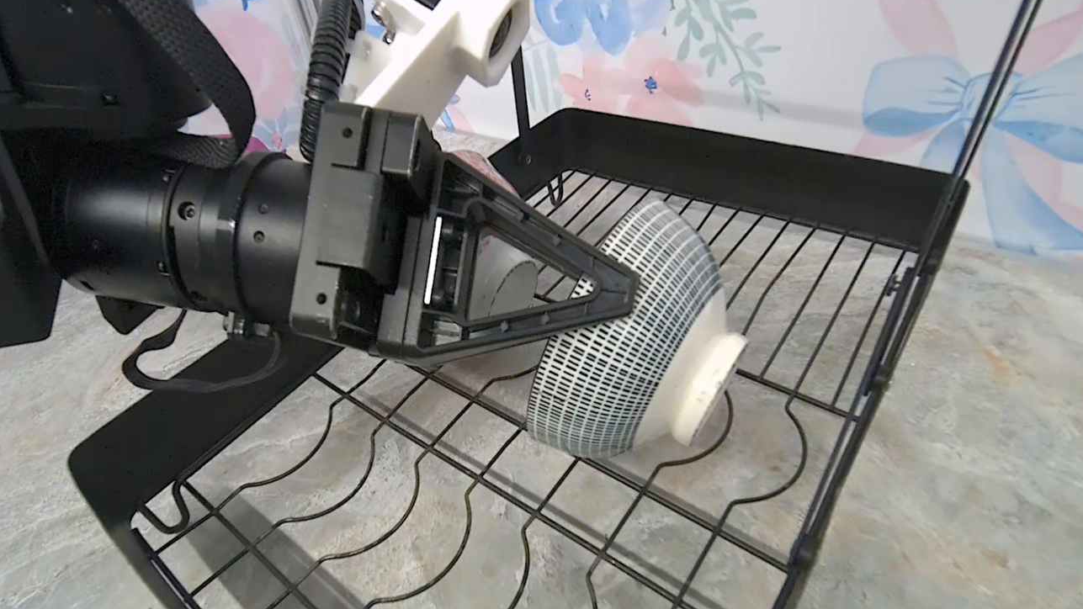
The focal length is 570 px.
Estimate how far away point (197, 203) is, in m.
0.19
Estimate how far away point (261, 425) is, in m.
0.37
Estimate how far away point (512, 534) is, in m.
0.29
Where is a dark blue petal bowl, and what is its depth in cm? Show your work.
Location: (634, 341)
Endpoints: (588, 457), (702, 241)
Size in the image = sqrt((702 - 588)^2 + (457 - 241)^2) = 244 px
True size ≈ 9.4 cm
Depth = focal length * true size / size in the image = 570 * 9.4 / 244 = 22.0 cm
